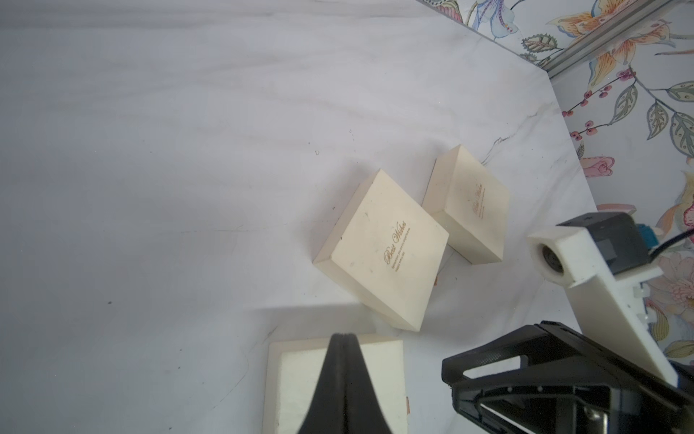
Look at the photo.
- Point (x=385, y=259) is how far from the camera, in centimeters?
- It's roughly 18.9 cm from the lens.
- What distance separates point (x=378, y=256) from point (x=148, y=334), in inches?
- Straight line: 6.0 in.
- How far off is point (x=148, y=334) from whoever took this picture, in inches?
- Roughly 5.6 in.
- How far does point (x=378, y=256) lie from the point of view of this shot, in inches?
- Its depth is about 7.4 in.
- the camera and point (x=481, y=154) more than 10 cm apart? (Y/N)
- Y.
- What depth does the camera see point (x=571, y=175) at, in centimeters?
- Roughly 48.7 cm from the viewpoint.
